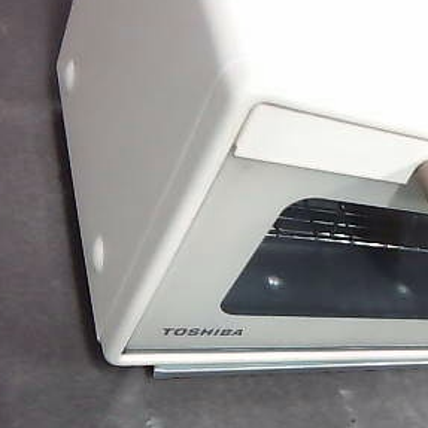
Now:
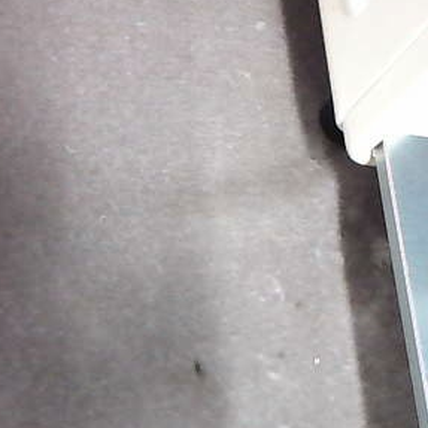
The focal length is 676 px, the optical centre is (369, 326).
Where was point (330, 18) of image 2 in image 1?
[92, 275]
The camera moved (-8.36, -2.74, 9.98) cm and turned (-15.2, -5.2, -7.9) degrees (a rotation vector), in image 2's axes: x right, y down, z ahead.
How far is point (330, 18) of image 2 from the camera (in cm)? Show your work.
In image 1: (92, 275)
Lens distortion: small
Without the rotation = (92, 275) rotated by (15.2, 5.2, 7.9) degrees = (169, 56)
Parallax in x = 169 - 330 = -161 px
Pixels from centre = 169 - 369 = -200 px
Depth = (focal length * move right - pixels from centre * move ahead) / parallax = (676 * (-8.36) - (-200) * 9.98) / (-161) = (-5651.36 - (-1996)) / (-161) = -3655.36 / (-161) = 22.7 cm
